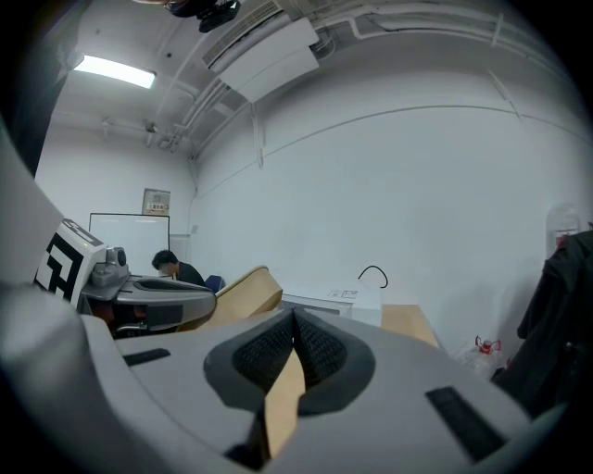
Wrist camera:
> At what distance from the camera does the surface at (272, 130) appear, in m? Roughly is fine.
It's 1.24 metres away.
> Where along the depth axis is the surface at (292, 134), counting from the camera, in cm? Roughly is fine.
Close to 112 centimetres.
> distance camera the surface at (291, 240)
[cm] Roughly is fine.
Depth: 111 centimetres.
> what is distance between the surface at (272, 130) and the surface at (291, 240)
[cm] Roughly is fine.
Around 116 centimetres.
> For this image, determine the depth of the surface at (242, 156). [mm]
Somewhere near 1441 millimetres.
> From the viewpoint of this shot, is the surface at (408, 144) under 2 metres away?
Yes.
